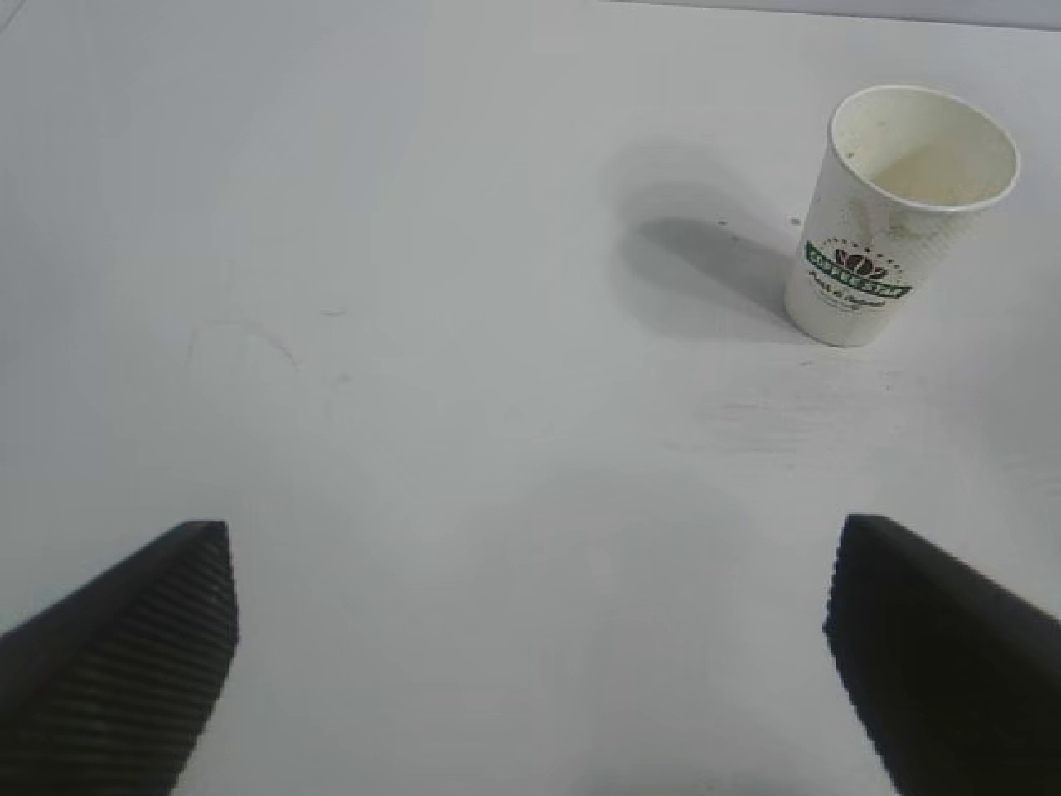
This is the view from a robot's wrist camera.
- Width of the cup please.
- The cup: about 0.073 m.
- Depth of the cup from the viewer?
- Close to 0.447 m.
